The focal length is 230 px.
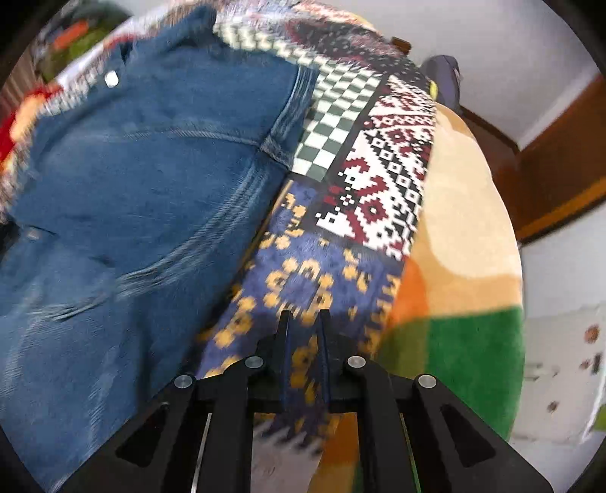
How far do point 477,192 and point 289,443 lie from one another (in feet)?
0.836

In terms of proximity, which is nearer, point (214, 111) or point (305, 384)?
point (305, 384)

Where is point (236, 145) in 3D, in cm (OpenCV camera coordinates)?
(-4.8, -7.5, 14.2)

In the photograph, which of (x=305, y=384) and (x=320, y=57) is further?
(x=320, y=57)

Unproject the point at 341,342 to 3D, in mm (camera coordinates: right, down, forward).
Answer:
(14, 35, 89)

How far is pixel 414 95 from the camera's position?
214 mm

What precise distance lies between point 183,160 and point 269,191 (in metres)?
0.065

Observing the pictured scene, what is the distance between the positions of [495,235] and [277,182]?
0.197 meters

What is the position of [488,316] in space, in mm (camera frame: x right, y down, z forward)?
(138, 46, 131)

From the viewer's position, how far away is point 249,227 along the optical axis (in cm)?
14.1

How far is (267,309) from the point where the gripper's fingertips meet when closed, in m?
0.025

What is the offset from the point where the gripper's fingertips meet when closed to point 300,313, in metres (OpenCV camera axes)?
(-0.004, -0.002, 0.006)

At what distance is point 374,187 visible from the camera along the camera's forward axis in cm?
16.5

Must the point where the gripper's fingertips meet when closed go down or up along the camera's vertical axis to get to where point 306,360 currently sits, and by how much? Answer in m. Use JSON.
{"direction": "down", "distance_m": 0.024}

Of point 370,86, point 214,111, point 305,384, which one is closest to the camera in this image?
point 305,384

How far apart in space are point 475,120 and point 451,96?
0.584 metres

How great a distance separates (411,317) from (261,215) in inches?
4.62

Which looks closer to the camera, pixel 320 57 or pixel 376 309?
pixel 376 309

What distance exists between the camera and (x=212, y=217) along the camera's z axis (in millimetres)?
133

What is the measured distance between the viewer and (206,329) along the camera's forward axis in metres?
0.124

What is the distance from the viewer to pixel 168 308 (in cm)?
10.9

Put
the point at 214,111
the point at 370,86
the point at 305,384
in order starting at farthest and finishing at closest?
the point at 370,86 > the point at 214,111 > the point at 305,384

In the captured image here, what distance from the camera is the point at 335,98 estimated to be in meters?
0.193

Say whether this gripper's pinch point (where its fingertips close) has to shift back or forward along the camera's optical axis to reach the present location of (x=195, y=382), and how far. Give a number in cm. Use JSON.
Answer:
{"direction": "back", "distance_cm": 6.9}

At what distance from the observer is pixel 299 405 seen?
11.1 cm

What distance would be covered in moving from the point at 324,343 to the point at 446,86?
143.1 centimetres

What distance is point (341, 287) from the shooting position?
0.141 m
